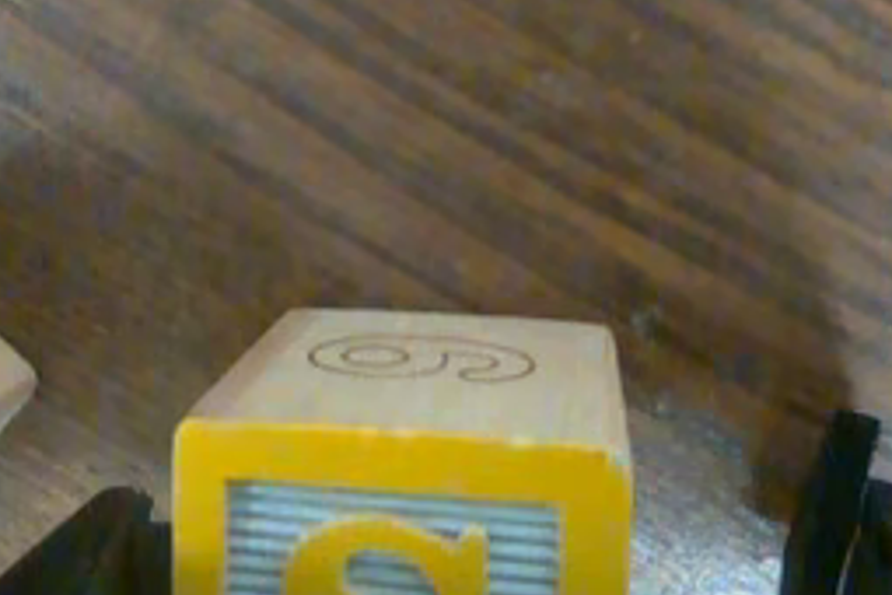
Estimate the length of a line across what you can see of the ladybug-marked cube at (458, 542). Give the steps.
True span ≈ 3.1 cm
Opposite edges: (176, 542), (627, 542)
Apparent span = 627 - 176 = 451 px
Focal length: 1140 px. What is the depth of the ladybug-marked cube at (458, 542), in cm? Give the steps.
Depth = focal length · true span / apparent span = 1140 · 3.1 / 451 = 7.8 cm
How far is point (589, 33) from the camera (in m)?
0.102
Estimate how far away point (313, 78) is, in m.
0.104
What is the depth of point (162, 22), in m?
0.106
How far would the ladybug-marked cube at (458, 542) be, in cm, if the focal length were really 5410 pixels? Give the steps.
Depth = focal length · true span / apparent span = 5410 · 3.1 / 451 = 37.2 cm
